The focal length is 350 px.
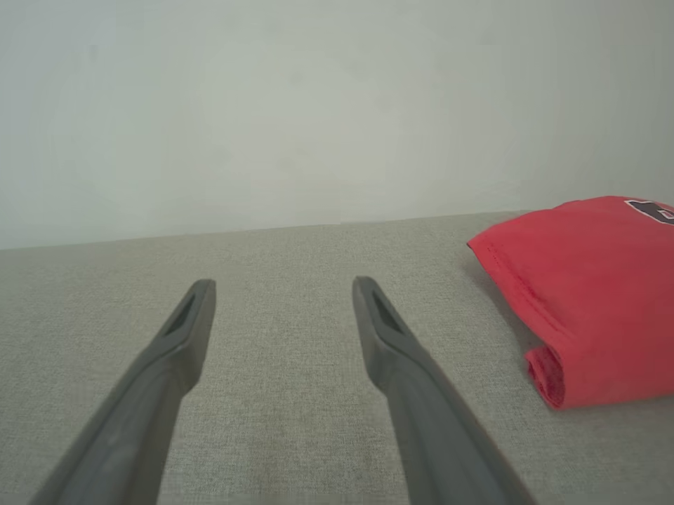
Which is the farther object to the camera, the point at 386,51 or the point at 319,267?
the point at 386,51

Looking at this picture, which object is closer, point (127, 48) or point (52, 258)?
point (52, 258)

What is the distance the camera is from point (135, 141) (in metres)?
0.537

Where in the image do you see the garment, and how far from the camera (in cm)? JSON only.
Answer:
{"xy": [618, 294], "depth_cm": 23.4}

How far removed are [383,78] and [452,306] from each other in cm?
38.2

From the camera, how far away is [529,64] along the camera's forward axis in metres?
0.535

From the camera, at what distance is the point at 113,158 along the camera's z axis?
546 millimetres

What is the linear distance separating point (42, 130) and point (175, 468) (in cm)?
61.1

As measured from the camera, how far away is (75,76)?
488mm

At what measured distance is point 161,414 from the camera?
6.3 cm

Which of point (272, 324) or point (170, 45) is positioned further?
point (170, 45)

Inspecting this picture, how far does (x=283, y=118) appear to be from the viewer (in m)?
0.543

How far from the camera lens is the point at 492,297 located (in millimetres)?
304

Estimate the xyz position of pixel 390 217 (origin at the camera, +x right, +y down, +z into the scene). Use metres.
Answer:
(0.093, -0.062, 0.626)

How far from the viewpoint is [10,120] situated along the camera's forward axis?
1.650ft

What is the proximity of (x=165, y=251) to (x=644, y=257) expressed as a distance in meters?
0.443

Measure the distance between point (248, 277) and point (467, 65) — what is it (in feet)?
1.453

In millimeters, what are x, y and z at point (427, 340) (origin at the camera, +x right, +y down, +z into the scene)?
(66, 65, 257)
